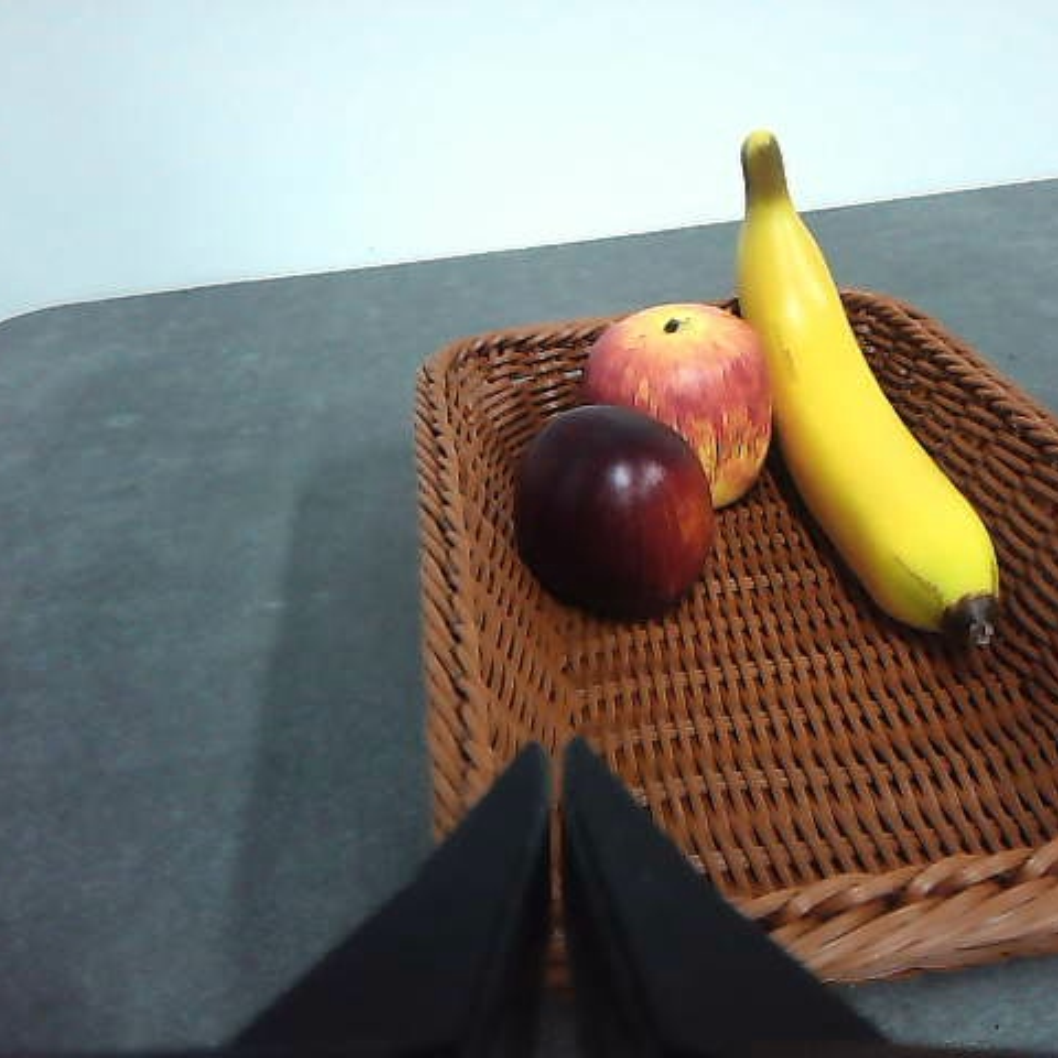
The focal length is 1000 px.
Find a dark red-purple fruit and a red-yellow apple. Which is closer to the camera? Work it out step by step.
Dark red-purple fruit: pixel (616, 505), depth: about 29.6 cm
Red-yellow apple: pixel (684, 386), depth: about 33.7 cm
Comparison: 29.6 < 33.7
Closer: dark red-purple fruit
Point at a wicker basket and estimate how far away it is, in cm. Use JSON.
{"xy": [761, 728], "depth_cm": 28.1}
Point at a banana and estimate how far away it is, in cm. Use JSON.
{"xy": [851, 430], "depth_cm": 33.4}
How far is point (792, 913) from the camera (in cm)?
17.3
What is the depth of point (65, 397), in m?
0.541
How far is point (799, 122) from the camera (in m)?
0.694
